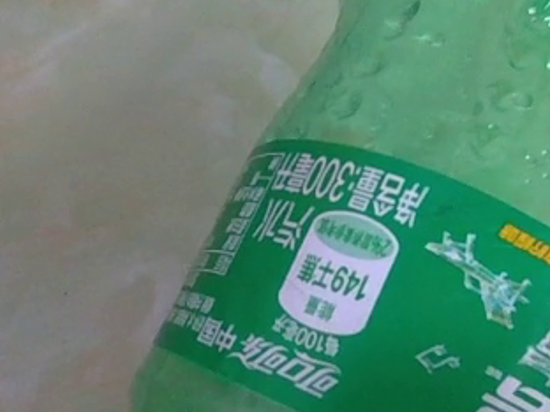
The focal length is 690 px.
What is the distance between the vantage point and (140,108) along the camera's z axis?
0.153 meters

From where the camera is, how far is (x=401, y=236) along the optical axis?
0.078 m

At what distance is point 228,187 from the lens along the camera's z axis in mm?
148

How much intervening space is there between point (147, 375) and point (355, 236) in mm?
33

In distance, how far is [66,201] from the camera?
0.468ft

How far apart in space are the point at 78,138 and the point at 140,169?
0.014m

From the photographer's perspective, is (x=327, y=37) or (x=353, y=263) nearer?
(x=353, y=263)

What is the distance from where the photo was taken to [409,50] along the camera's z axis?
0.089 m

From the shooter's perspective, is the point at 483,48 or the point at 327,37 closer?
the point at 483,48

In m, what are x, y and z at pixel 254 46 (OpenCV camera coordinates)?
(-0.004, -0.036, 0.163)

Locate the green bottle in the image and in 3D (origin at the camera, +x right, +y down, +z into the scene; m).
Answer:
[438,268], at (0.018, 0.007, 0.077)

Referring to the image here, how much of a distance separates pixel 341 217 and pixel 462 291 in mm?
16

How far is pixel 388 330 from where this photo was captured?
0.247 ft

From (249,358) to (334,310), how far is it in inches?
0.43

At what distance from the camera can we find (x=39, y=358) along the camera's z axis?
13.0cm

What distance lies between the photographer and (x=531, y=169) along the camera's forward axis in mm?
81

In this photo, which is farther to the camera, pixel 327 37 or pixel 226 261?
pixel 327 37

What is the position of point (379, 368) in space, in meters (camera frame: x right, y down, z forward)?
(0.012, 0.018, 0.074)
